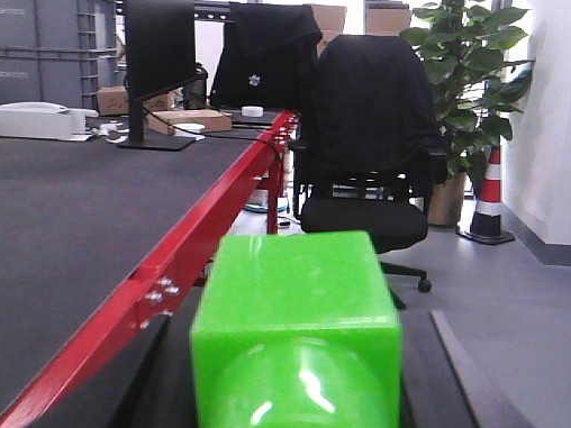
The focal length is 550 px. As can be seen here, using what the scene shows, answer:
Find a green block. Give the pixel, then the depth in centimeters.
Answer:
(297, 293), 9.2 centimeters

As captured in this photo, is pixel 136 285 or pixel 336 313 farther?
pixel 136 285

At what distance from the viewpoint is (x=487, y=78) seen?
3000mm

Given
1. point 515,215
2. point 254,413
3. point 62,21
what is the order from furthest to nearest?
point 515,215 → point 62,21 → point 254,413

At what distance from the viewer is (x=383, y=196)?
256.7 cm

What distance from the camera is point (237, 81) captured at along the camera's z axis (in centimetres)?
235.0

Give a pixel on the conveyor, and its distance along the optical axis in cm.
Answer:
[44, 226], 93.4 cm

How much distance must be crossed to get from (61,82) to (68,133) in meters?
0.51

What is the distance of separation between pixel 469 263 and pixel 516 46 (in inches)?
53.18

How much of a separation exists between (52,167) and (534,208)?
2.43m

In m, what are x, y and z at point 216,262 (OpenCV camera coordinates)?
(-0.013, 0.009, 0.103)

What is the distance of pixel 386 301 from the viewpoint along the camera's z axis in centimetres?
9.1

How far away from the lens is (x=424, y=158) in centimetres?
228.8

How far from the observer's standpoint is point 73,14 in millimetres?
1977

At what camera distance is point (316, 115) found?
237.8 cm

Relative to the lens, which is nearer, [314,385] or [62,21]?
[314,385]

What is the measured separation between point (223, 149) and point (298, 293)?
1.51 meters

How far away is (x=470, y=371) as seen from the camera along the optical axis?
96mm

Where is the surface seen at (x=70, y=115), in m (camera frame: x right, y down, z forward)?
(-0.631, -0.291, 1.625)
